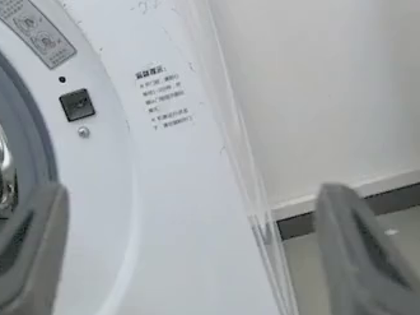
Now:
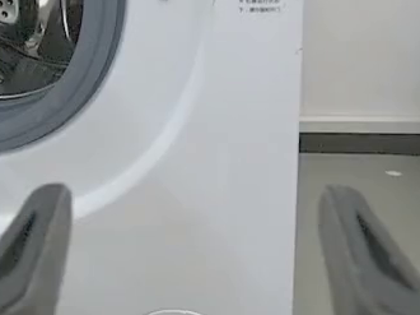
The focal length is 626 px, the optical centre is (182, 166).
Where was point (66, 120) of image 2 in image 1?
hidden
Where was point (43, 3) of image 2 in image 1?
[6, 164]
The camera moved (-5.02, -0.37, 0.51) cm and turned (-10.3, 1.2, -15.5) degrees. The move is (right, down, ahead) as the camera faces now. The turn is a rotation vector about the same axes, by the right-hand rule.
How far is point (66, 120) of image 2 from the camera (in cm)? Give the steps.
Same point in image 1: hidden, so can't triangulate
Depth ≈ 54.1 cm
